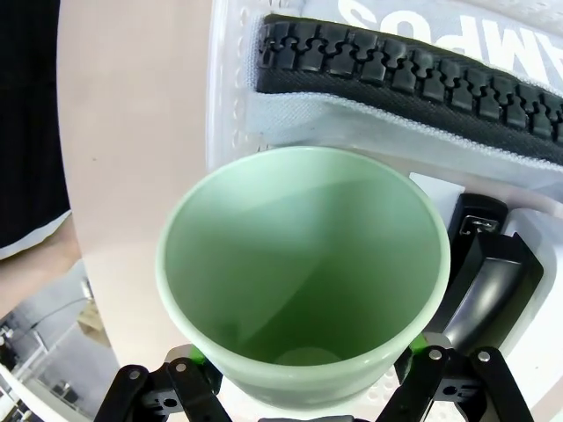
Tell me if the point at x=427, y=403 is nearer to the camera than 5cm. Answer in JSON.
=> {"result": false}
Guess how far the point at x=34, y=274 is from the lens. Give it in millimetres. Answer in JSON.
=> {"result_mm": 287}
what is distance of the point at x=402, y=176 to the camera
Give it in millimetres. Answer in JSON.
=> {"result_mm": 97}
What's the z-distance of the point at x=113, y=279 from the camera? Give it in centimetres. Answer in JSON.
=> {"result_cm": 28.7}
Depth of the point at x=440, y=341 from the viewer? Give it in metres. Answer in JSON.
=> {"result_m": 0.099}
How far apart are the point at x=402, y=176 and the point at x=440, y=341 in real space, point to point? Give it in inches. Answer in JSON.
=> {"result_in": 2.4}
